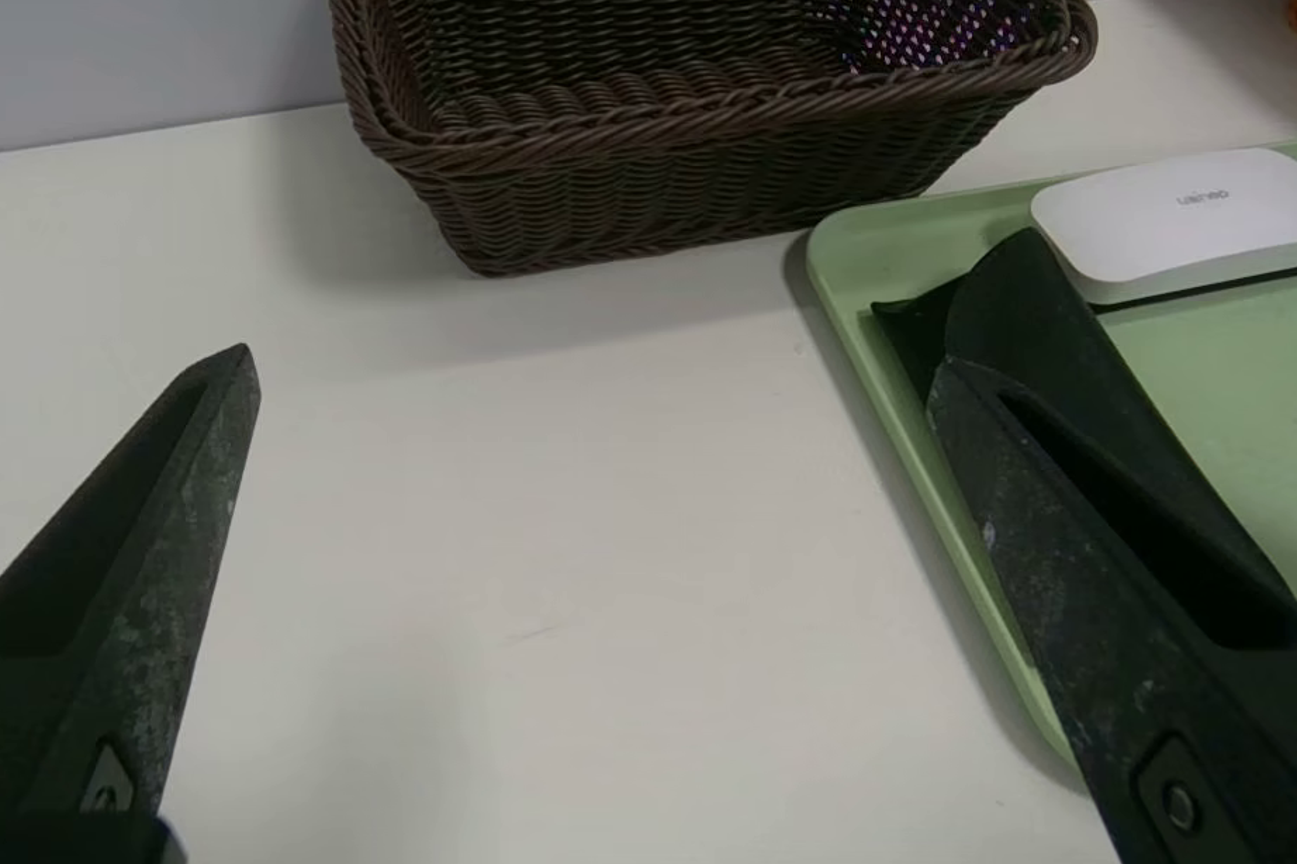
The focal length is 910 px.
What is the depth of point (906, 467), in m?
0.342
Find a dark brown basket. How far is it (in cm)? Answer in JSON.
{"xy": [657, 73], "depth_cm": 50.0}
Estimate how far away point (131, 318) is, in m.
0.424
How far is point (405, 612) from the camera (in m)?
0.323
